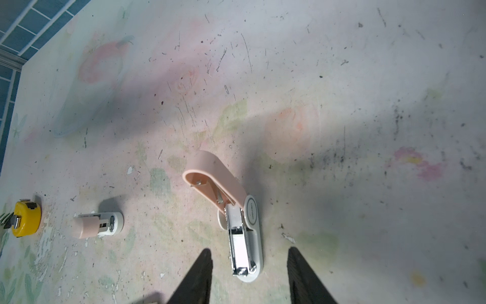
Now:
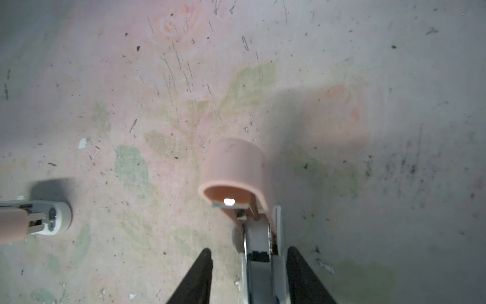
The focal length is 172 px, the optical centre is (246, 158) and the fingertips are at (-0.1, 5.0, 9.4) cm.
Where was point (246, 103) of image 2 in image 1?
[229, 128]
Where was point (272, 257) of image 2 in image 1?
[246, 231]
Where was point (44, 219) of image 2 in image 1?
[108, 223]
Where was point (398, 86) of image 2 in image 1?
[326, 102]
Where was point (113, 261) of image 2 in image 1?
[149, 250]
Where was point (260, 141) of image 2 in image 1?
[239, 153]
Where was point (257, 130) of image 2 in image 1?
[237, 146]
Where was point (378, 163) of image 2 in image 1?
[318, 157]
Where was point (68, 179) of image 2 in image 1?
[121, 196]
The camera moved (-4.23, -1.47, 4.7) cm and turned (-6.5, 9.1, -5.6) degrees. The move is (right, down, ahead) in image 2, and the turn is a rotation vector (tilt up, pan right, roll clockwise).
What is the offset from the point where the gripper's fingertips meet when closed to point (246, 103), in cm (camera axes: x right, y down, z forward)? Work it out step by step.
Same point in image 1: (229, 128)
Lens distortion: small
Without the rotation = (229, 128) rotated by (6.5, -9.1, 5.6) degrees = (204, 103)
Parallax in x = 204 - 246 = -42 px
Pixels from centre = 204 - 246 = -42 px
Depth = (focal length * move right - pixels from centre * move ahead) / parallax = (172 * (-4.23) - (-42) * 4.7) / (-42) = (-727.56 - (-197.4)) / (-42) = -530.16 / (-42) = 12.6 cm
Right of the camera ≈ 0.0 cm
Down from the camera ≈ -3.8 cm
Offset = (right, down, depth) - fingertips = (0.0, -3.8, 12.6) - (-0.1, 5.0, 9.4) = (0.1, -8.8, 3.2) cm
Would the fingertips close on that exact spot? no
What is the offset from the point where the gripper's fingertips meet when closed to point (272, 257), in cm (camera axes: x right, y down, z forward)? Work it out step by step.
Same point in image 1: (246, 231)
Lens distortion: small
Without the rotation = (246, 231) rotated by (6.5, -9.1, 5.6) degrees = (213, 208)
Parallax in x = 213 - 272 = -59 px
Pixels from centre = 213 - 246 = -33 px
Depth = (focal length * move right - pixels from centre * move ahead) / parallax = (172 * (-4.23) - (-33) * 4.7) / (-59) = (-727.56 - (-155.1)) / (-59) = -572.46 / (-59) = 9.7 cm
Right of the camera ≈ 1.5 cm
Down from the camera ≈ 5.2 cm
Offset = (right, down, depth) - fingertips = (1.5, 5.2, 9.7) - (-0.1, 5.0, 9.4) = (1.6, 0.2, 0.3) cm
Would the fingertips close on that exact spot? yes
